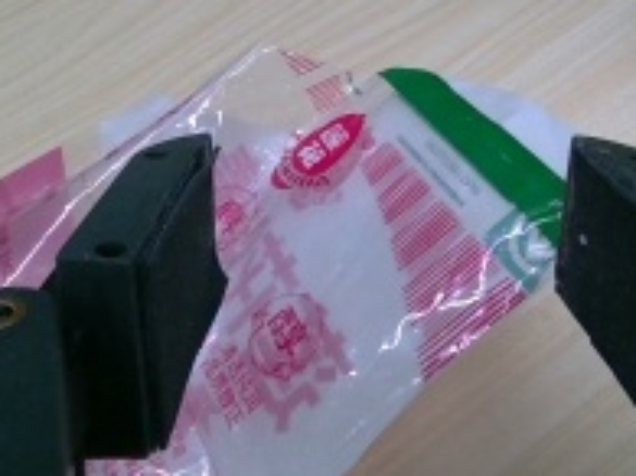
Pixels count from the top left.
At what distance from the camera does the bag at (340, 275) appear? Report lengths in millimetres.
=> around 161 mm
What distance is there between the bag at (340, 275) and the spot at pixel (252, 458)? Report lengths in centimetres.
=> around 4.3 cm
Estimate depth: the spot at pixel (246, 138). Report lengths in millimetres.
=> around 197 mm
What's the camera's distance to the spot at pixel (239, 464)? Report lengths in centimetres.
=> around 15.5 cm
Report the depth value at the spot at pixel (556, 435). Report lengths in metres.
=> around 0.176 m
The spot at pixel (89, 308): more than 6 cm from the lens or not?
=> yes
